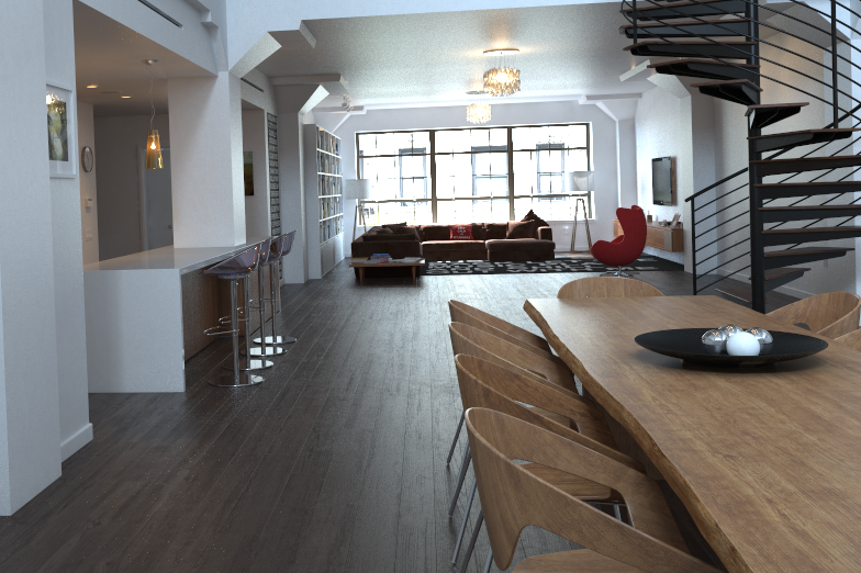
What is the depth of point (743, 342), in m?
3.103
